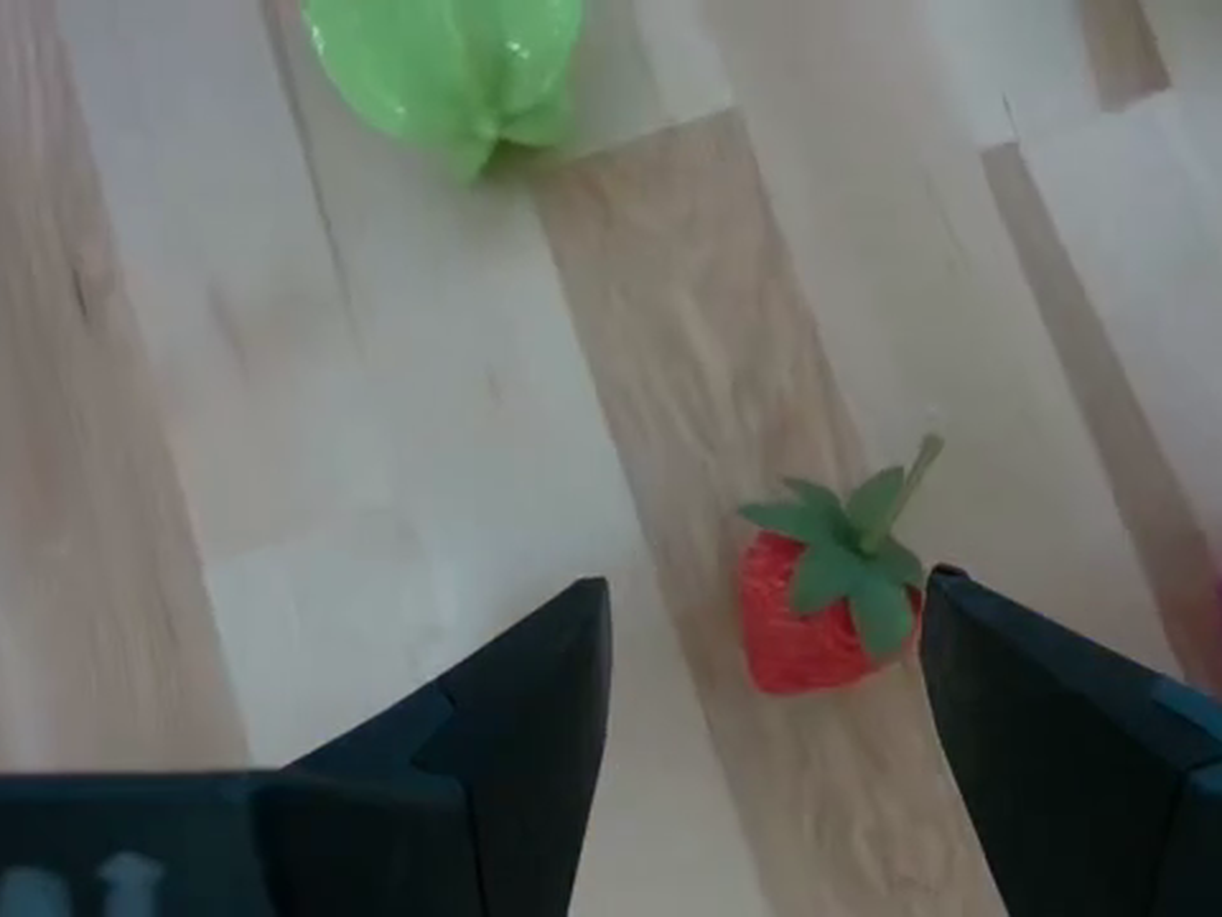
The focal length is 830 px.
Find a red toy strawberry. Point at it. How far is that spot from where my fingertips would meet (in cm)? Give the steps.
Where the fingertips would meet: pixel (761, 611), depth: about 11.0 cm
Red toy strawberry: pixel (833, 582), depth: about 13.2 cm
Ahead = object depth - fingertip depth = 13.2 - 11.0 = 2.2 cm
Right of the fingertips: about 1.4 cm
Down from the fingertips: about -0.1 cm
Straight-line distance = sqrt(ahead^2 + right^2 + down^2) = sqrt(2.2^2 + 1.4^2 + (-0.1)^2) = 2.6 cm
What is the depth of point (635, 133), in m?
0.173
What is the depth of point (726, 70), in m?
0.174
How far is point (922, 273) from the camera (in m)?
0.168
